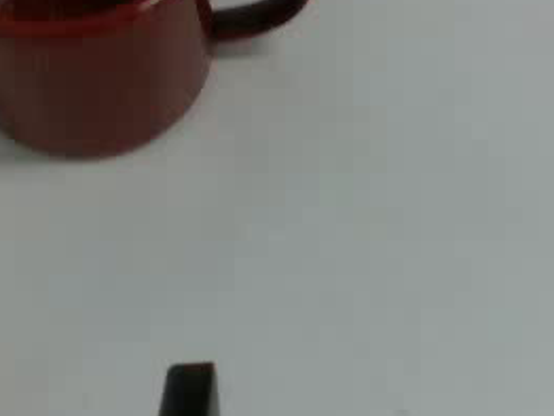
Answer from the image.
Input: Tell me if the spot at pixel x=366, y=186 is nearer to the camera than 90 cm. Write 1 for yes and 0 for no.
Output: 1
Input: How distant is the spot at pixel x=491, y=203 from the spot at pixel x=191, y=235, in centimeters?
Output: 10.4 cm
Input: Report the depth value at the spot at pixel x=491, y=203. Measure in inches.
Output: 17.4 in
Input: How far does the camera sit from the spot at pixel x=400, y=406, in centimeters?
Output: 41.2 cm
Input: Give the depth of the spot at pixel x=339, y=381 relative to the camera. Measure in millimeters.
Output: 415 mm
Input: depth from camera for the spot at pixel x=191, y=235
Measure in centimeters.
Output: 43.3 cm
